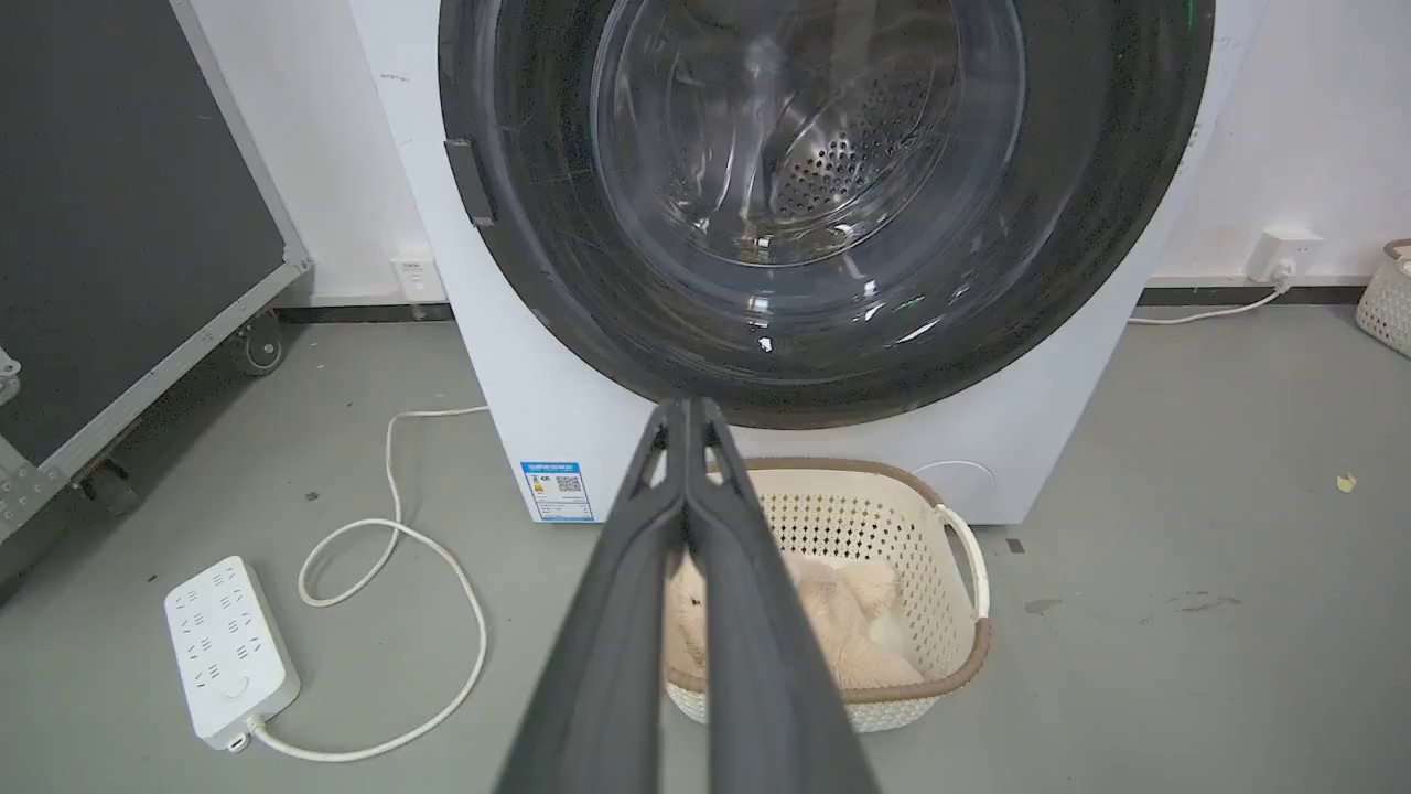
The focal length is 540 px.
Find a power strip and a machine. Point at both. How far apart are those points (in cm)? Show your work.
Power strip: at (233, 657), depth ≈ 57.8 cm
Machine: at (800, 207), depth ≈ 46.3 cm
Gap across the image ≈ 75.8 cm
Depth gap = 57.8 - 46.3 = 11.5 cm
Total distance = sqrt(gap across the image^2 + depth gap^2) = sqrt(75.8^2 + 11.5^2) = 76.7 cm
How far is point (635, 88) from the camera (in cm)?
40.0
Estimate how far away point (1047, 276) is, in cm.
39.7
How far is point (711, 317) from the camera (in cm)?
47.7
